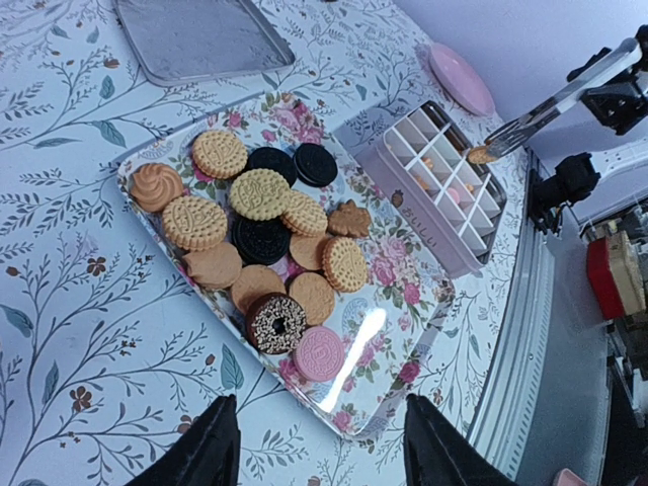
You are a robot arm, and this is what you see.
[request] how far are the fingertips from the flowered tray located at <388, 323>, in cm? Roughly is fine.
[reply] I'd put it at 23 cm.
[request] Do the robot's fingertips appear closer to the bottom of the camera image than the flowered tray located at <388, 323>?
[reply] Yes.
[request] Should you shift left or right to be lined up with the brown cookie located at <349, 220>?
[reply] It's right for the brown cookie located at <349, 220>.
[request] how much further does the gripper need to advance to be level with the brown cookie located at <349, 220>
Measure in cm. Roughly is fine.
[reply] It's 23 cm.
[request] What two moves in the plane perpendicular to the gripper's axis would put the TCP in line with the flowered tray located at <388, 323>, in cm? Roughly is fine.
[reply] The gripper should go 6 cm right and 12 cm down.
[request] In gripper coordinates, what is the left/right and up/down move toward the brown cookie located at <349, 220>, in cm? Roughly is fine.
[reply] The sideways and vertical offset from the gripper's axis to the brown cookie located at <349, 220> is 3 cm right and 3 cm down.
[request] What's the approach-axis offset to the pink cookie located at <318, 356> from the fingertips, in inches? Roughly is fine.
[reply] About 5 in.
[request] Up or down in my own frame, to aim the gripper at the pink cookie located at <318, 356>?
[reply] In the gripper frame, pointing straight at the pink cookie located at <318, 356> requires the gripper to move down.
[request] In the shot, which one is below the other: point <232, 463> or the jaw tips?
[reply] Point <232, 463> appears below the jaw tips in the shot.
